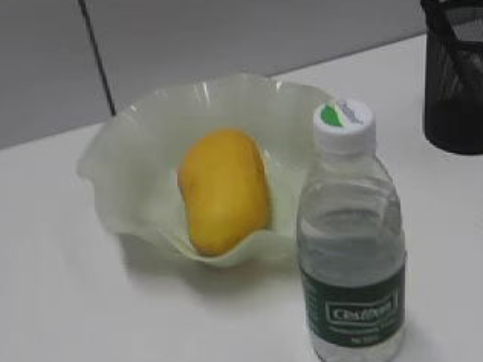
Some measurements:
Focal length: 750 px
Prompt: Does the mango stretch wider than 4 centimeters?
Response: yep

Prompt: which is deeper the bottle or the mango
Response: the mango

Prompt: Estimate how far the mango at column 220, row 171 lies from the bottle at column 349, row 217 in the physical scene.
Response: 17.3 centimeters

